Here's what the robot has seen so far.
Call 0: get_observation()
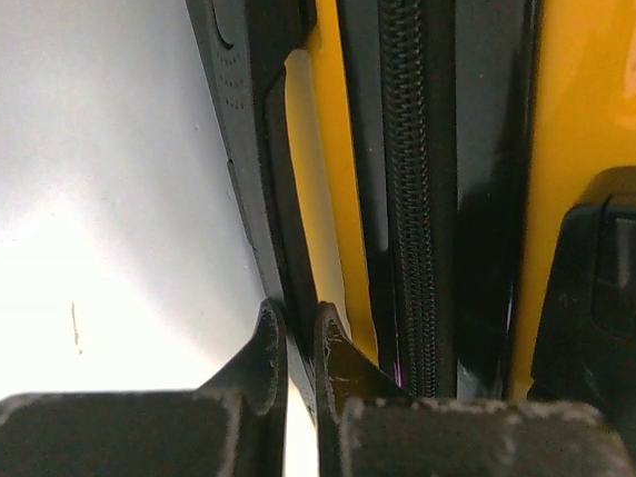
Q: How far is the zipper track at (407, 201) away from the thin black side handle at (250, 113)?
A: ~1.6 inches
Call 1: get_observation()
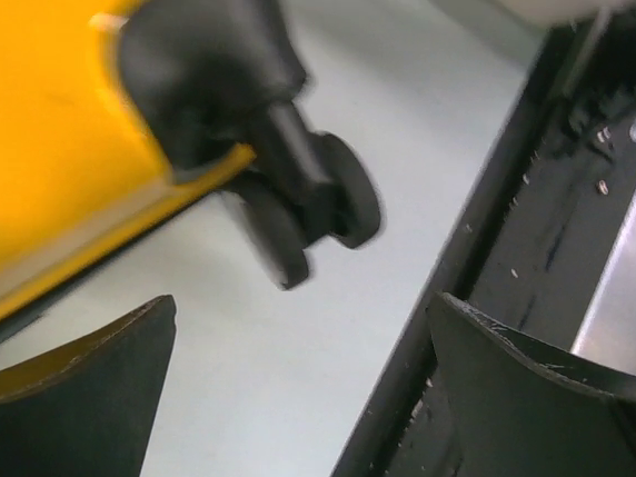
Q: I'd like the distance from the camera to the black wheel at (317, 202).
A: The black wheel at (317, 202) sits about 6.7 inches away.
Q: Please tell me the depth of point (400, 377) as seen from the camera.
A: Looks like 14.6 inches.
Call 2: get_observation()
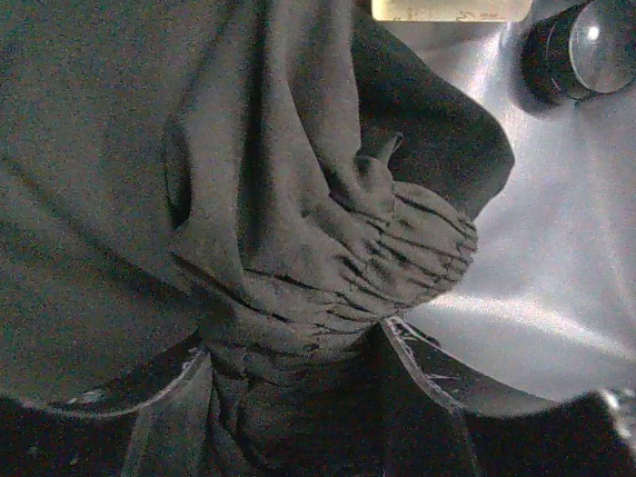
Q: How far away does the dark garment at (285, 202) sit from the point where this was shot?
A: 3.8 inches.
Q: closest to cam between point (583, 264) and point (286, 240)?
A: Point (286, 240) is the nearer one.
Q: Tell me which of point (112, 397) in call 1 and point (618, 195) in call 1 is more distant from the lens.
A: That's point (618, 195) in call 1.
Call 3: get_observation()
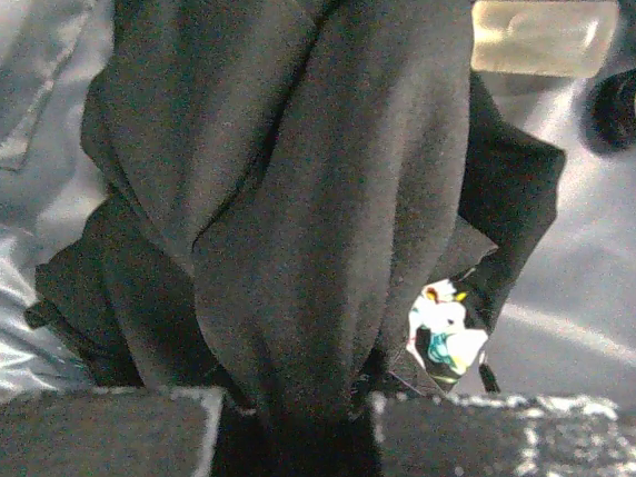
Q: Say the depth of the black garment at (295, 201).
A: Its depth is about 3.5 inches.
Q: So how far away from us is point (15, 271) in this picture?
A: 9.8 inches or so.
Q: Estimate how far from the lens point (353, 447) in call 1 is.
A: It's about 14.0 inches away.
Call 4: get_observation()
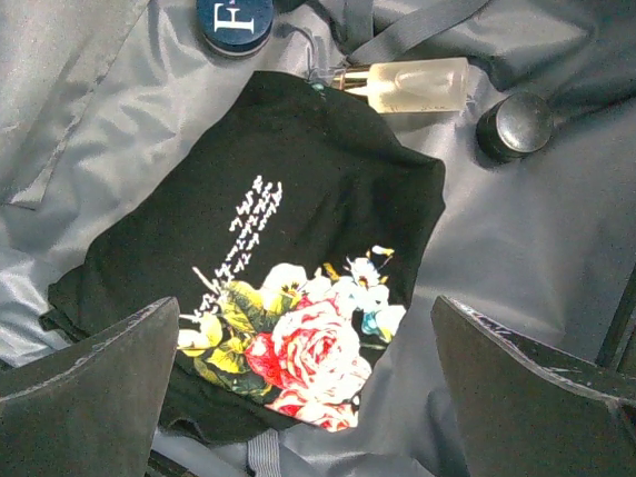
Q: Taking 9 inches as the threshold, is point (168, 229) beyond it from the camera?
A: yep
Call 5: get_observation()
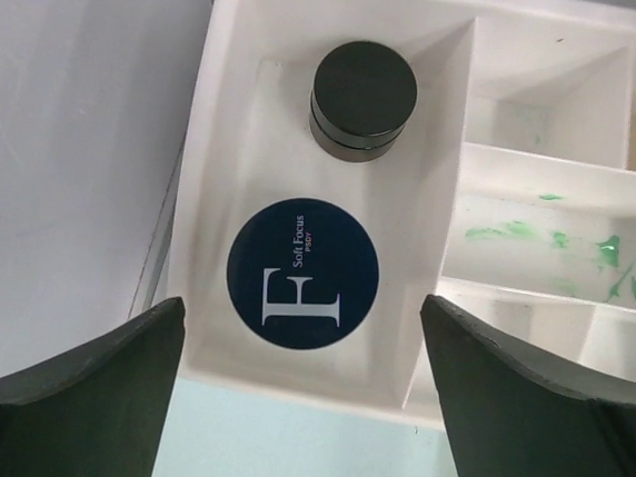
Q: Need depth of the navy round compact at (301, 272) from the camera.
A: I'd estimate 7.0 inches.
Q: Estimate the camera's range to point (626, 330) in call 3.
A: It's 9.7 inches away.
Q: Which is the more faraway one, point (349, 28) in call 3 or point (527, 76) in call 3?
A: Point (527, 76) in call 3 sits farther back.
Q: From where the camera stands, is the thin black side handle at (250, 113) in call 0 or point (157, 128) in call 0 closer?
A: The thin black side handle at (250, 113) in call 0 sits closer.
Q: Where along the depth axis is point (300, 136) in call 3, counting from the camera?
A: 3.7 inches from the camera.
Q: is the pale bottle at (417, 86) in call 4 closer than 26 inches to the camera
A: yep
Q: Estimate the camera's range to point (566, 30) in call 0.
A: The camera is 2.8 inches from point (566, 30) in call 0.
